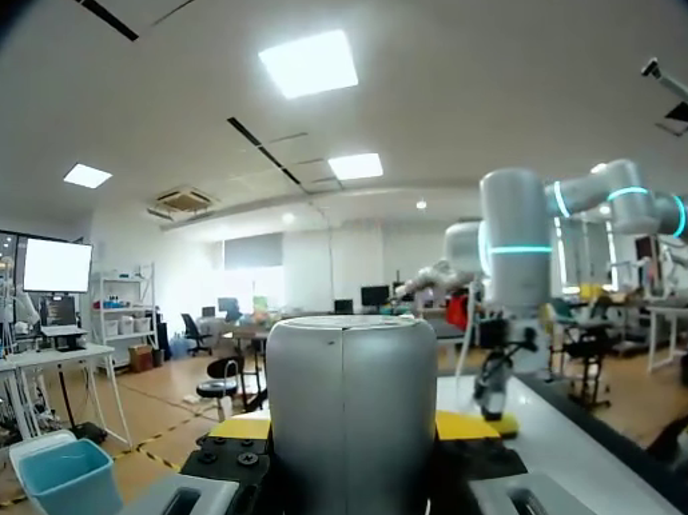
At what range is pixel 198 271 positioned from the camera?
5239mm

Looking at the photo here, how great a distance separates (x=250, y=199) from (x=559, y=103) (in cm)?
429.5

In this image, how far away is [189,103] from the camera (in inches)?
72.88

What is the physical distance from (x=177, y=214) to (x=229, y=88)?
327.1cm

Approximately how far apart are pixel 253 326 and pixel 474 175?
3381 millimetres

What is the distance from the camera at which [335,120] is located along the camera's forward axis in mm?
2466

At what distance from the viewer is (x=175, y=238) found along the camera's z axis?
15.822 ft

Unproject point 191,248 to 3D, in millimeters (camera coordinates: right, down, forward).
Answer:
(-3076, -250, 5148)

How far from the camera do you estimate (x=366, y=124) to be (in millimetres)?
2560

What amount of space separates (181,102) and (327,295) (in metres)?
3.908

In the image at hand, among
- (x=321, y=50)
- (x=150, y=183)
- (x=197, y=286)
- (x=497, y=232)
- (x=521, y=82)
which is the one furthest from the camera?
(x=197, y=286)

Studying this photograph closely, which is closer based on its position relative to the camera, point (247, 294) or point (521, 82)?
point (521, 82)

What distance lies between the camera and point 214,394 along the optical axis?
1553 millimetres

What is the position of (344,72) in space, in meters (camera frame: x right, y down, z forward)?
(-0.019, -1.359, 1.747)

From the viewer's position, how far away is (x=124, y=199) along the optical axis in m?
3.229

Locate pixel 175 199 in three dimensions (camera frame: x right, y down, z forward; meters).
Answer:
(-2.513, -0.935, 3.651)

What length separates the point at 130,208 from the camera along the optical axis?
3597 mm

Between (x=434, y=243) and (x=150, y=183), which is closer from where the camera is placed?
(x=150, y=183)

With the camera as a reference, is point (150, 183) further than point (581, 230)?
No

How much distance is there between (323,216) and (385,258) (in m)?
1.304

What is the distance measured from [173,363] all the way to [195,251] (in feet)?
7.681

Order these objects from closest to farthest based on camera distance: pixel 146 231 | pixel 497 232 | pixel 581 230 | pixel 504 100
1. pixel 497 232
2. pixel 504 100
3. pixel 581 230
4. pixel 146 231

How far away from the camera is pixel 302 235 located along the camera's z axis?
5.234 metres
